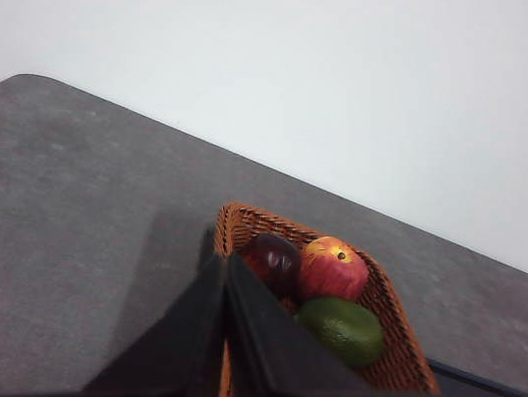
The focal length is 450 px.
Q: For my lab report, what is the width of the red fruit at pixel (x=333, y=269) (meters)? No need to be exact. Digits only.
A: 0.06
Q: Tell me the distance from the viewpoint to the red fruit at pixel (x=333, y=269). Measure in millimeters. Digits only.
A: 432
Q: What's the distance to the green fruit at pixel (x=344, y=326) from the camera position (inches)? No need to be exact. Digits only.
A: 15
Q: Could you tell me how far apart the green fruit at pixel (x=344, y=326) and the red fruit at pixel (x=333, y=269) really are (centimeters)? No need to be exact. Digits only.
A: 6
